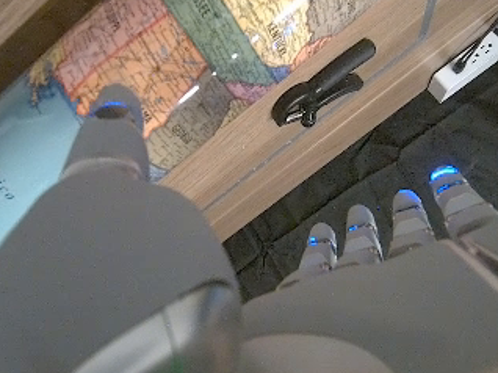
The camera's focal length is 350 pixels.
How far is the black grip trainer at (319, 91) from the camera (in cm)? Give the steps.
Actual size ≈ 16.1 cm
Opposite edges: (277, 125), (376, 47)
Apparent size = sqrt((376 - 277)^2 + (125 - 47)^2) = 126 px
Distance = focal length * actual size / apparent size = 350 * 16.1 / 126 = 44.7 cm
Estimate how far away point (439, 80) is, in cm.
75.7
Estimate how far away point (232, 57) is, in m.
0.195
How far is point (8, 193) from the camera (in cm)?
20.3
